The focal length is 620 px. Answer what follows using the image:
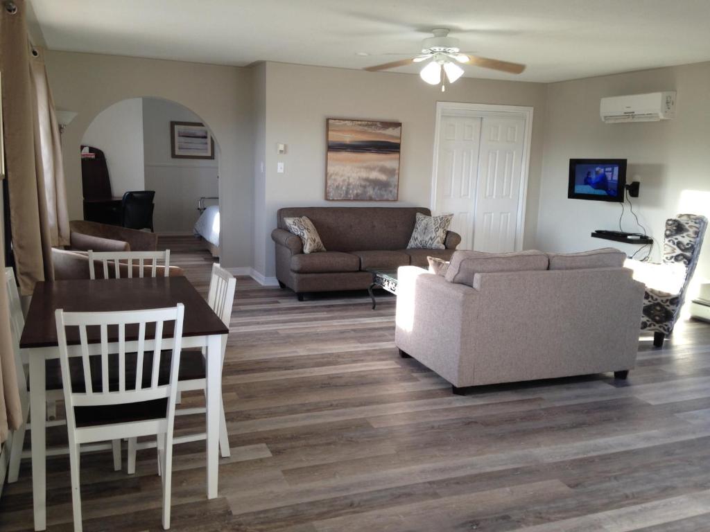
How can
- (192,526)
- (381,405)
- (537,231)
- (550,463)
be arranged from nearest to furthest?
(192,526) → (550,463) → (381,405) → (537,231)

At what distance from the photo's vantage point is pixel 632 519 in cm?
257

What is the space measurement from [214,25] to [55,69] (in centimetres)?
237

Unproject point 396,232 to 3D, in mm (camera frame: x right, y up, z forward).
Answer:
(468, 382, 7023)

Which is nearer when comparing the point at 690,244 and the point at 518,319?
the point at 518,319

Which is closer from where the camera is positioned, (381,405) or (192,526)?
(192,526)

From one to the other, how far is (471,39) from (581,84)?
2670 mm

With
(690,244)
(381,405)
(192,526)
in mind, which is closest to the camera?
(192,526)

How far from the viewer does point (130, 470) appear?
2.78 metres

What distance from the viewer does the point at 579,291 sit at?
12.8 ft

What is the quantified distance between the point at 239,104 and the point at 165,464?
5.33m

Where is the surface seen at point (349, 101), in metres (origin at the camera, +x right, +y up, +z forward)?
(-0.06, 1.83, 6.89)

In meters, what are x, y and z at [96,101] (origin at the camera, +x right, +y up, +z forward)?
(-2.67, 1.70, 6.39)

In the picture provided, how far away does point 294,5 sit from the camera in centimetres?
408

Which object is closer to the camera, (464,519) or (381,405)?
(464,519)

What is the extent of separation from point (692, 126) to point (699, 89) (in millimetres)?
335

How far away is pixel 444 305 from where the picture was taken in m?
3.80

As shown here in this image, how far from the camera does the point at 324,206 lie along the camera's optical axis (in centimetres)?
696

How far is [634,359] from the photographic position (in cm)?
421

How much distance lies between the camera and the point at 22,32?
3252 mm

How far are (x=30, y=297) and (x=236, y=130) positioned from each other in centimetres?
362

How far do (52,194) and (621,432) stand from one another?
14.1 feet

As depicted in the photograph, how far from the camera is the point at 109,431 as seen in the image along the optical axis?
230cm
